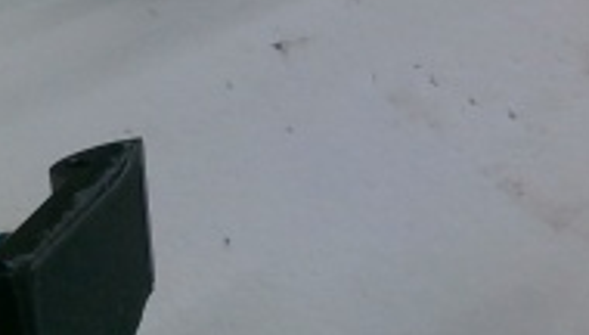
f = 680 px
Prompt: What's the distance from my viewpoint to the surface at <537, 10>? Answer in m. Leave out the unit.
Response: 0.260

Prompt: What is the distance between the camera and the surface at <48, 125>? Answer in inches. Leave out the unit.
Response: 9.1

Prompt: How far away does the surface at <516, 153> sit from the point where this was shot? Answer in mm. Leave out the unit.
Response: 213

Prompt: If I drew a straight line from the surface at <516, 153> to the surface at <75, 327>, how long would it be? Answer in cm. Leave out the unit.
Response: 16.6

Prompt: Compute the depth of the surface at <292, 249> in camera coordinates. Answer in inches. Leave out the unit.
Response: 7.6

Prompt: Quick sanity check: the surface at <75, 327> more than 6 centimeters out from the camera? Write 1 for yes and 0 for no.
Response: 1

